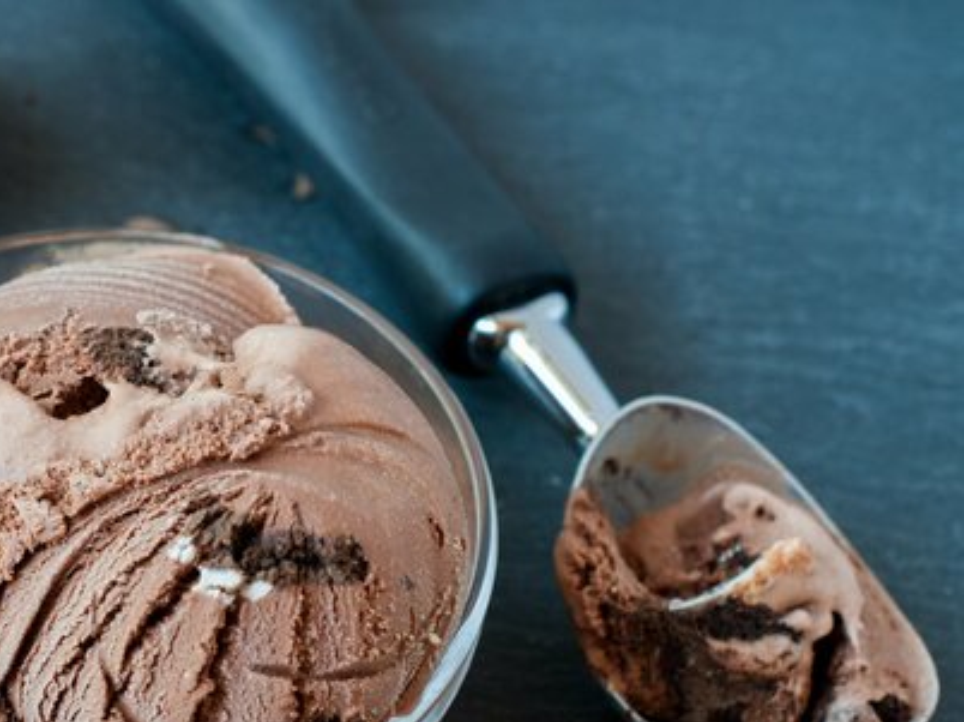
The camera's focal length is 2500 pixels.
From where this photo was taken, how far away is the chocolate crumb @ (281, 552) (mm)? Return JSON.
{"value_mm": 333}
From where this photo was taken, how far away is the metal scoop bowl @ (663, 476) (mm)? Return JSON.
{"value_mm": 410}
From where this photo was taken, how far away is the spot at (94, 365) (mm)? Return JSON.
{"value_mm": 351}
